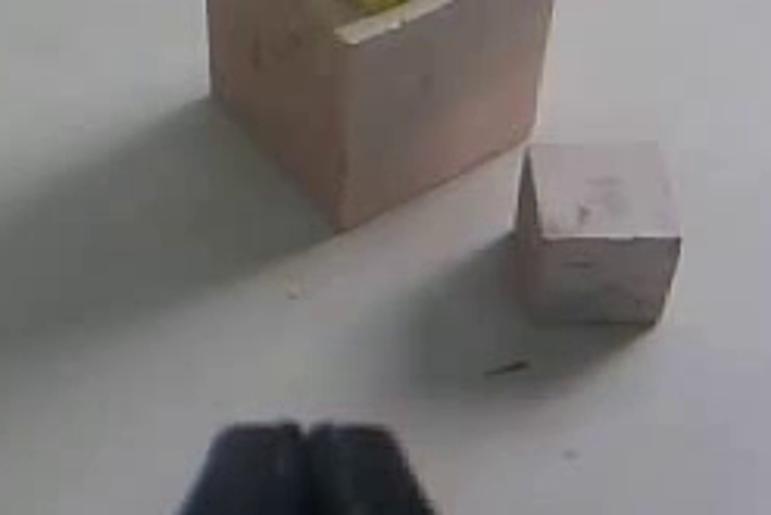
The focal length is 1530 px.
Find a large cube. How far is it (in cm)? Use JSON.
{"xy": [376, 107], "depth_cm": 45.7}
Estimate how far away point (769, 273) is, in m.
0.479
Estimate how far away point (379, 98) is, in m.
0.456
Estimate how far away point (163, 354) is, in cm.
45.3
